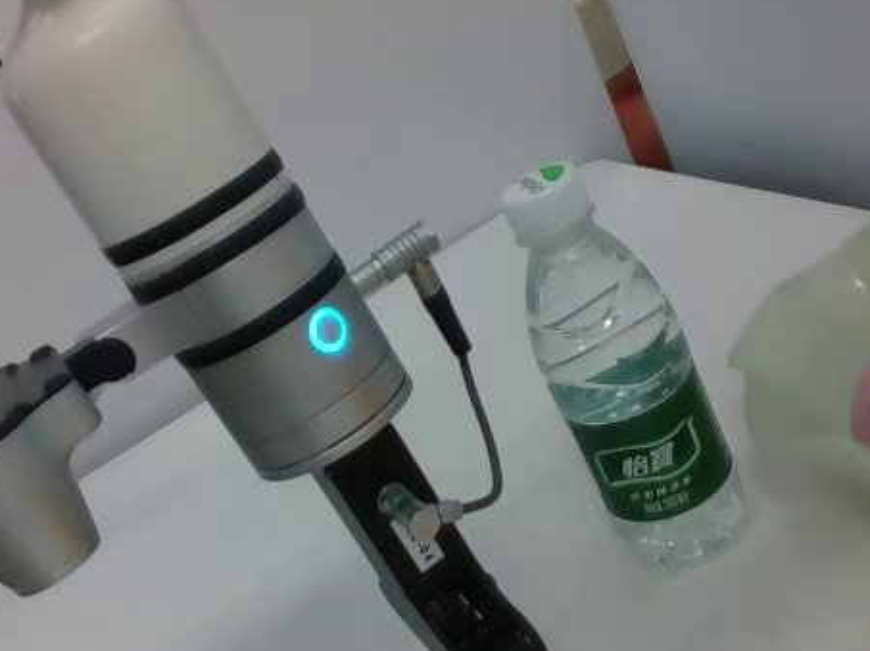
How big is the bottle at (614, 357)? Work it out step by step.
Physical span ≈ 18.0 cm
Edge pixels: (537, 172), (699, 558)
Span in the image = √((699 - 537)² + (558 - 172)²) = 419 px
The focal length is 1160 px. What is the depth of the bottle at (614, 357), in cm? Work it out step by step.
Depth = focal length × physical span / span in the image = 1160 × 18.0 / 419 = 49.8 cm
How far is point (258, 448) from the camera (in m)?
0.331
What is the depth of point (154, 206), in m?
0.290
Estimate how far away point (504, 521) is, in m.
0.598
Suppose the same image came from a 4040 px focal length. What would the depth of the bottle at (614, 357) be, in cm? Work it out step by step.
Depth = focal length × physical span / span in the image = 4040 × 18.0 / 419 = 173.6 cm
